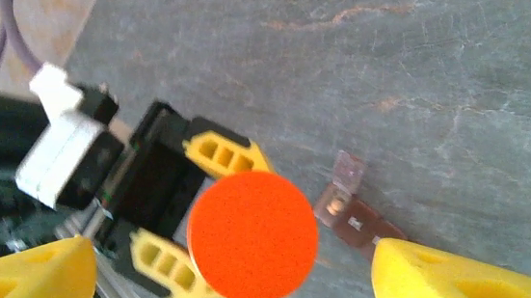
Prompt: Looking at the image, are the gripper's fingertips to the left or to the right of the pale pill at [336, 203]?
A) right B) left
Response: B)

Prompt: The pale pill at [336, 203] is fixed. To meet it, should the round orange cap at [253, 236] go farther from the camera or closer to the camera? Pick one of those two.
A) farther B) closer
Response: A)

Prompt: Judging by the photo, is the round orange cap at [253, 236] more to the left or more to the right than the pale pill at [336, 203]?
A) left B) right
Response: A)

